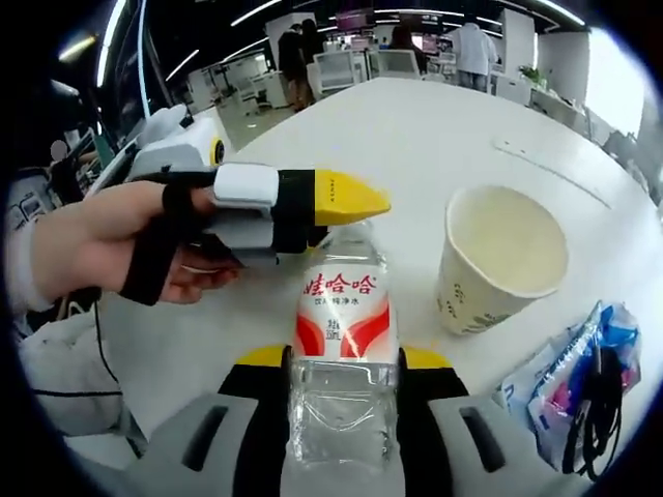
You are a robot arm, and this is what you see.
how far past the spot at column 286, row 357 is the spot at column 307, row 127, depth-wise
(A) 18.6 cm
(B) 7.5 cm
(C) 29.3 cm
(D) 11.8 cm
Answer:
(C)
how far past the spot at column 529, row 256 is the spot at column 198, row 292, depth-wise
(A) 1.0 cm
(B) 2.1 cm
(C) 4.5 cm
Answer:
(C)
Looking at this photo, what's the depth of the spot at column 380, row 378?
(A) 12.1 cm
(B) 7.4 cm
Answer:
(B)
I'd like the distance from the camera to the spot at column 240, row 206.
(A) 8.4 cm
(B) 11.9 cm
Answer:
(A)
